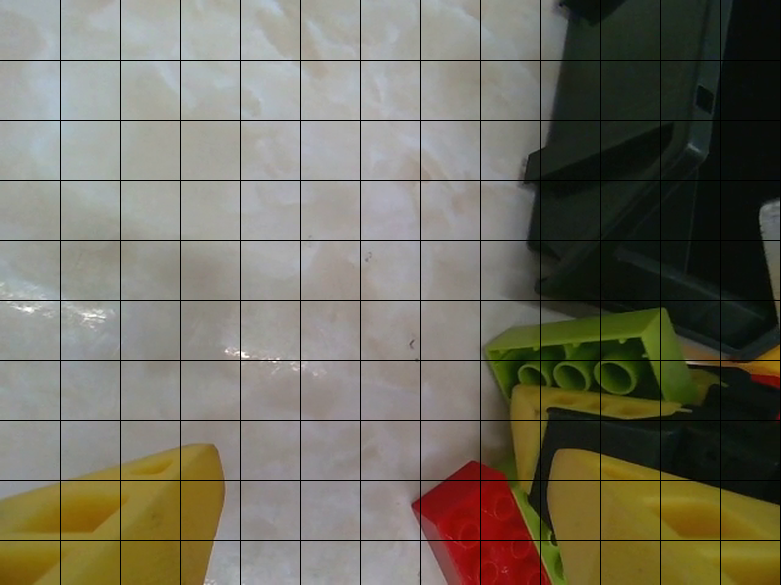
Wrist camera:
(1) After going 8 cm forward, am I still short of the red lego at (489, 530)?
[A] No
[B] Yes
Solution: [A] No
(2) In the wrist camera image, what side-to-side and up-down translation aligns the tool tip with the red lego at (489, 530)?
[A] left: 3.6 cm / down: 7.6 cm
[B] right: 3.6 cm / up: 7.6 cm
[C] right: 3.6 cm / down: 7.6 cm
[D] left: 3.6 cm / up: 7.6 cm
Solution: [C] right: 3.6 cm / down: 7.6 cm
